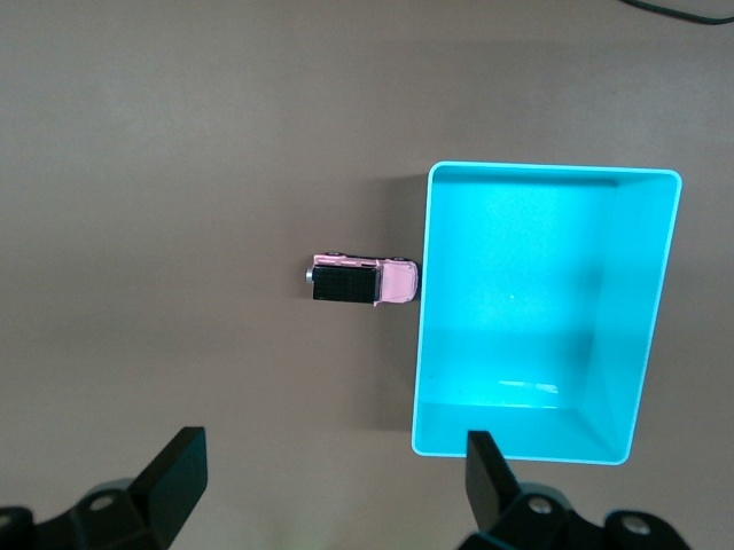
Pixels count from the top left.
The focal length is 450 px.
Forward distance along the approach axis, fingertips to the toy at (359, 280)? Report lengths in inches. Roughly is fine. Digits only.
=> 13
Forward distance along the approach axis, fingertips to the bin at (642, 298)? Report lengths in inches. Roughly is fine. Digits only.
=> 11
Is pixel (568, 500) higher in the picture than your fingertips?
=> no
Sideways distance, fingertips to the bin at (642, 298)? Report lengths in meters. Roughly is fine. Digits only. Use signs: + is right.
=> +0.29
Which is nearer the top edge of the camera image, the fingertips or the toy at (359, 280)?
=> the toy at (359, 280)
